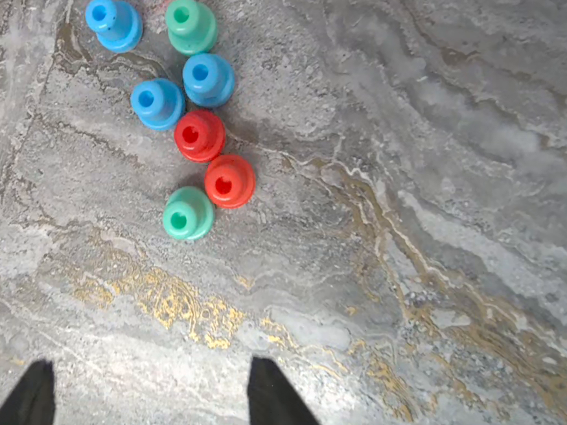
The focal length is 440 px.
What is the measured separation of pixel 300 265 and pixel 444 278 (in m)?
0.065

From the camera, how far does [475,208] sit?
241mm

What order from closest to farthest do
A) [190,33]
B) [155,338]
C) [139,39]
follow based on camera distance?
[190,33] → [139,39] → [155,338]

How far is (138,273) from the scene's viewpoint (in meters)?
0.243

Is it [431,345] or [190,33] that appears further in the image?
[431,345]

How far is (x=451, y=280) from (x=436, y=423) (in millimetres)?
64

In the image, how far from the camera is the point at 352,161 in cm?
23.8

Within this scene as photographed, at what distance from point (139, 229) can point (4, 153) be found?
0.320 ft

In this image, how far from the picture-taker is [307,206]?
24.0 centimetres

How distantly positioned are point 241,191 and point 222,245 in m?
0.045

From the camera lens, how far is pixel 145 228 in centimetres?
24.0

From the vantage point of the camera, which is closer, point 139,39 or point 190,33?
point 190,33

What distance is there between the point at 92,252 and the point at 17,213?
5.4 cm

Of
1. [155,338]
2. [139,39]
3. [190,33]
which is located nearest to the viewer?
[190,33]

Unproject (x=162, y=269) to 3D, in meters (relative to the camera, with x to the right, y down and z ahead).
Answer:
(-0.068, 0.030, 0.243)

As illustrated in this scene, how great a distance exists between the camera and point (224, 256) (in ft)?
0.796

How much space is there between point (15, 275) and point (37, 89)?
0.108 m

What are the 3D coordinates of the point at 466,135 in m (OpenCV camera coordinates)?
(0.082, -0.036, 0.237)

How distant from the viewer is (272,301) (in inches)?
9.67

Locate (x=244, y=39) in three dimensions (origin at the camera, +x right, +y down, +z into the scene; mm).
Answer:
(-20, -87, 230)

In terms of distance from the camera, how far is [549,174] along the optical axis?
0.786 ft

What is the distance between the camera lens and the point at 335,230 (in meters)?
0.242
